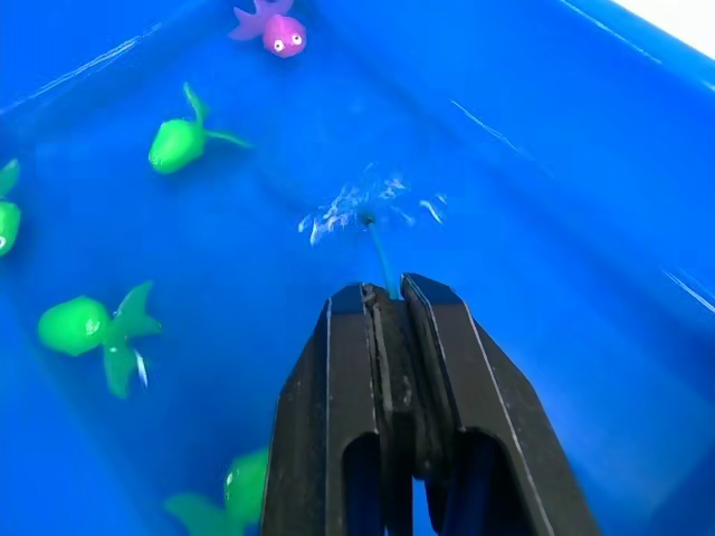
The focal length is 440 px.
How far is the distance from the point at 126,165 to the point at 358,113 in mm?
90

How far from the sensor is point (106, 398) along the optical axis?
132 millimetres

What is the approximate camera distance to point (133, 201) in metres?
0.16

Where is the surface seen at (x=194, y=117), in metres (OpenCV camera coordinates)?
(-0.063, -0.057, 0.169)

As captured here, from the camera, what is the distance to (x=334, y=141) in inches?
6.34

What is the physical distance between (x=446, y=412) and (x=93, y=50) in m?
0.20

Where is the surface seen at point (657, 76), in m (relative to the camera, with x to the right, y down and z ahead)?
(0.072, -0.045, 0.103)

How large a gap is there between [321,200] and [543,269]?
0.255ft

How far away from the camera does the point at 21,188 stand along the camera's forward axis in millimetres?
164

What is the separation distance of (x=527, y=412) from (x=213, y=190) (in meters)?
0.13

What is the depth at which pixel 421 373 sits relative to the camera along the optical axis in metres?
0.07

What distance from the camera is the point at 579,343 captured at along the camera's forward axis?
0.13 meters

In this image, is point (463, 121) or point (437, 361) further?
point (463, 121)

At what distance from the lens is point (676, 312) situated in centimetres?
13.4

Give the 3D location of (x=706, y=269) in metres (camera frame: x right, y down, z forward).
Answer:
(0.102, 0.001, 0.126)

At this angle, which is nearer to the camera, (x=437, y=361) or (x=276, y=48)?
(x=437, y=361)

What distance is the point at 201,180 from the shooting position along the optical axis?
0.16 meters

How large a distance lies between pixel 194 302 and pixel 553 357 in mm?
115

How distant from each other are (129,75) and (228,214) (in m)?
0.08

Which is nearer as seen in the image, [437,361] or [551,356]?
[437,361]

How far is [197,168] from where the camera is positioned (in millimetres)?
162
